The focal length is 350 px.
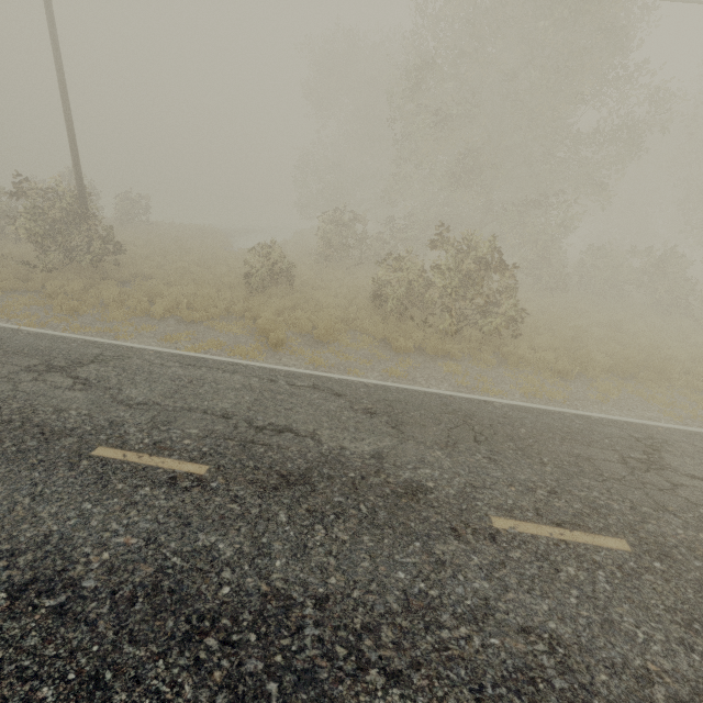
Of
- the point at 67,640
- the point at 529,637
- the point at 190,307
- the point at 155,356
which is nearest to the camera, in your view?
the point at 67,640

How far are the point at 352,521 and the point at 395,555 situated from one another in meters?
0.68

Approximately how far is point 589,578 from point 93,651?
17.2 ft

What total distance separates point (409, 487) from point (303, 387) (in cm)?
332

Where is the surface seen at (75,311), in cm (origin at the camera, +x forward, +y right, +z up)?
(1076, -845, 123)

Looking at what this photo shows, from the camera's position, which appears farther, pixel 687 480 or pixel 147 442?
pixel 687 480

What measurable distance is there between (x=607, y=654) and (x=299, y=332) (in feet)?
30.7

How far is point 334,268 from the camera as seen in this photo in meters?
18.7

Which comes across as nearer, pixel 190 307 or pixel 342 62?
pixel 190 307

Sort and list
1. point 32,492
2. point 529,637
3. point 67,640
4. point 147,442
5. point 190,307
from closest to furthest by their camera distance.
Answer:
point 67,640, point 529,637, point 32,492, point 147,442, point 190,307

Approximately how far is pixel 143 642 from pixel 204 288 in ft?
36.7

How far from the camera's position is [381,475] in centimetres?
538

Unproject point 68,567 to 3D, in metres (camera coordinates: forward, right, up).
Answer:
(3.75, -3.01, -2.30)

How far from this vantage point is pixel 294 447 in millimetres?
5762

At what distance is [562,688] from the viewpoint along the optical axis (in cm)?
321

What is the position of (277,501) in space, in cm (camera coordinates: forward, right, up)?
(475, -100, -202)

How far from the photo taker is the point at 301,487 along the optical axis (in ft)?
16.4

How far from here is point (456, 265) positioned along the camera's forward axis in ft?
34.9

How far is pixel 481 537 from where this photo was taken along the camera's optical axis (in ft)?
14.9

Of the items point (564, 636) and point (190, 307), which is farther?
point (190, 307)

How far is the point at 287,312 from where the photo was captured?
486 inches

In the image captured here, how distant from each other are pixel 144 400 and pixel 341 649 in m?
5.32

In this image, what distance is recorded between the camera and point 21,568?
370 cm
